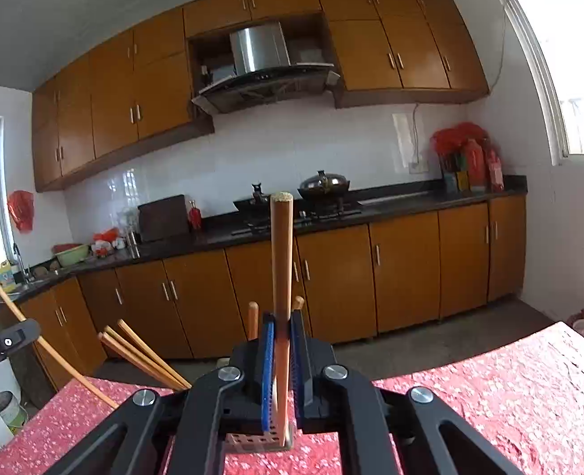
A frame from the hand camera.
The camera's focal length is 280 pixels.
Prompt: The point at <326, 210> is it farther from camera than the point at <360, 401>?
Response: yes

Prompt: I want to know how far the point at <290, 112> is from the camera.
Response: It's about 1.84 m away.

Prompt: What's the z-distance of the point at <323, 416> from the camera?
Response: Somewhere near 0.06 m.

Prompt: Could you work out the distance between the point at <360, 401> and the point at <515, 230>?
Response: Looks like 1.95 m.

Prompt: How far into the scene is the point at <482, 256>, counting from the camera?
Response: Roughly 1.41 m.

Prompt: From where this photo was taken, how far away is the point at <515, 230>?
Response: I'd estimate 1.37 m.

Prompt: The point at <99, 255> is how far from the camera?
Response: Somewhere near 1.79 m.

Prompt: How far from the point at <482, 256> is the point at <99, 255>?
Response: I get 2.71 m.

